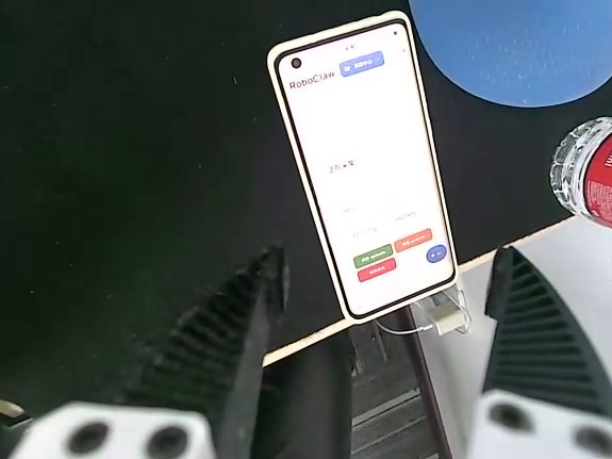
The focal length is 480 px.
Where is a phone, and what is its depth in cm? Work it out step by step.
Pixel: (362, 161)
Edges: (334, 28), (413, 301)
Size in pixels = √((413 − 334)² + (301 − 28)²) = 284 px
Physical size ≈ 16.5 cm
Distance from the camera = focal length × physical size / size in pixels = 480 × 16.5 / 284 = 27.9 cm
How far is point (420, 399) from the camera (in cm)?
134.4
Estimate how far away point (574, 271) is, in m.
0.505
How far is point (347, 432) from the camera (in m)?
0.727
